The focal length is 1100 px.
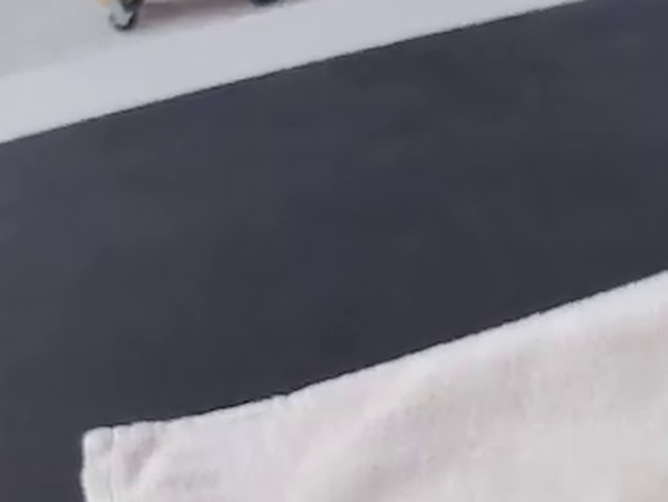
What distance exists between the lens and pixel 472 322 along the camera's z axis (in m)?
0.53

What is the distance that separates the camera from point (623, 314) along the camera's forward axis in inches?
20.11

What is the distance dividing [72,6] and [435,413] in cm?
390.3

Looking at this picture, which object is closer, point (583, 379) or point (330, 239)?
point (583, 379)

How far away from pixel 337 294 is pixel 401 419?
4.70 inches

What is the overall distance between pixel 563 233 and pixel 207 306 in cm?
19.8

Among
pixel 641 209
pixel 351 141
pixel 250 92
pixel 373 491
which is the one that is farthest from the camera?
pixel 250 92

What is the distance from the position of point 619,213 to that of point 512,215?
6.2 cm

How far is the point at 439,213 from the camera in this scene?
2.091ft

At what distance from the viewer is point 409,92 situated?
0.83m

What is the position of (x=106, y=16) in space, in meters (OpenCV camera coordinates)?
(-0.826, -0.845, 3.841)

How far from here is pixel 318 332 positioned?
0.54 metres

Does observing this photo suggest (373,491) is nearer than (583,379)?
Yes

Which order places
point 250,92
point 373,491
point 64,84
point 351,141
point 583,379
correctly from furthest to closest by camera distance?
point 64,84
point 250,92
point 351,141
point 583,379
point 373,491

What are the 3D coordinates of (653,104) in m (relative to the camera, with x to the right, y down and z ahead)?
(0.226, -0.102, 0.740)

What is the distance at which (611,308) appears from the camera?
0.52 m

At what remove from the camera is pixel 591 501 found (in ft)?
1.32

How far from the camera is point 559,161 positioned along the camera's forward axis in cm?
67.8

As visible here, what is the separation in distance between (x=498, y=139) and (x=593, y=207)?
0.12 m

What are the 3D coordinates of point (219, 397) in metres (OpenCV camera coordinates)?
(-0.053, 0.068, 0.504)

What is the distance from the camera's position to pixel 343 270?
1.947 feet

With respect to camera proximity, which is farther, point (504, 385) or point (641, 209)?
point (641, 209)

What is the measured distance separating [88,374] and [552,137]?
349 millimetres
